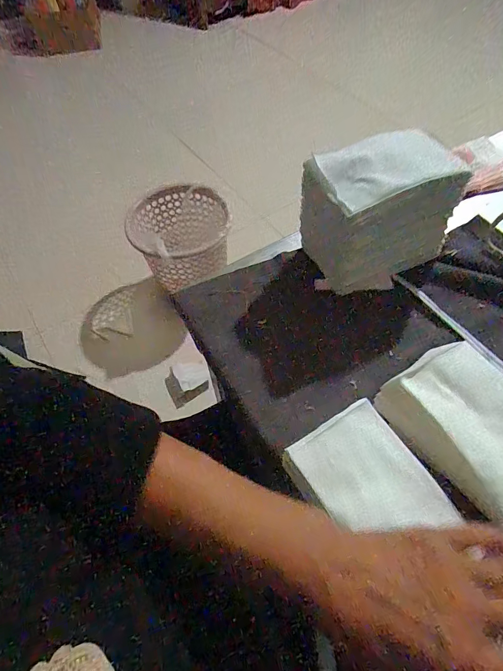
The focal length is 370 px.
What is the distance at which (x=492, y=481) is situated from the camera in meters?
0.281

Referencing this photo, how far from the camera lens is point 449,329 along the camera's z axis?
15.59 inches

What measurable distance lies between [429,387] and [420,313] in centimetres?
11.2

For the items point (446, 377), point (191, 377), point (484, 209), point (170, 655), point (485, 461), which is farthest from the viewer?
point (191, 377)

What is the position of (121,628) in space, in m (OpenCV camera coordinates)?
(-0.070, 0.158, 0.200)

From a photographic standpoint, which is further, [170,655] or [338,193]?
[338,193]

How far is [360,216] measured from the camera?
0.338 metres

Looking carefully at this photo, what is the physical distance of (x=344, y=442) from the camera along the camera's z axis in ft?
1.040

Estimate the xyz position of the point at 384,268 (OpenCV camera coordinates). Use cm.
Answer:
(15.0, -7.6, 41.8)

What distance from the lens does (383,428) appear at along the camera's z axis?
32.1 centimetres

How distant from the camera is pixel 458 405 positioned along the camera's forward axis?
1.032ft

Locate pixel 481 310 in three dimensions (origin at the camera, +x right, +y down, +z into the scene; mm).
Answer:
(254, -28, 408)

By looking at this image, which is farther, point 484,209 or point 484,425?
point 484,209

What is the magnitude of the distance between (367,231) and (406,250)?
80 mm

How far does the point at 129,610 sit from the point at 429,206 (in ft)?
1.355

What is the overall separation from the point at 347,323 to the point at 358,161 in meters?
0.163

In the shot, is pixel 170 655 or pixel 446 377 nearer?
pixel 170 655

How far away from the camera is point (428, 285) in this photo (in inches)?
16.73

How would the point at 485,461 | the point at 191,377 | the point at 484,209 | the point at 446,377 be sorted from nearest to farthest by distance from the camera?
the point at 485,461
the point at 446,377
the point at 484,209
the point at 191,377

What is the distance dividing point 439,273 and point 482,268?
48 mm

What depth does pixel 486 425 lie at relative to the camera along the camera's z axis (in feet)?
1.002

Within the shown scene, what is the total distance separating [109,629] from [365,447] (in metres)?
0.217

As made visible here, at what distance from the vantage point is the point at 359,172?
0.354 metres
